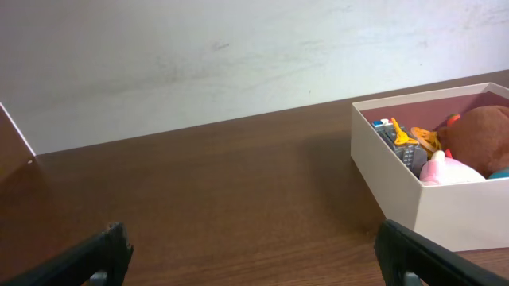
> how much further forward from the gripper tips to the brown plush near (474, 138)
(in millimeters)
201 millimeters forward.
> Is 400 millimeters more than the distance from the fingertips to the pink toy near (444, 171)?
yes
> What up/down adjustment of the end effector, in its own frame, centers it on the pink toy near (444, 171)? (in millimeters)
Go 78 millimeters down.
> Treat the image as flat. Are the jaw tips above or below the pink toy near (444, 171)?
In the image, the jaw tips are below the pink toy near (444, 171).
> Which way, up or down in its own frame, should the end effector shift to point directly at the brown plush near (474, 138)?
Go down.
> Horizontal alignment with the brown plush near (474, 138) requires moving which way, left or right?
Should be right.
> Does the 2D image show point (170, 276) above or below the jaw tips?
In the 2D image, point (170, 276) is below the jaw tips.
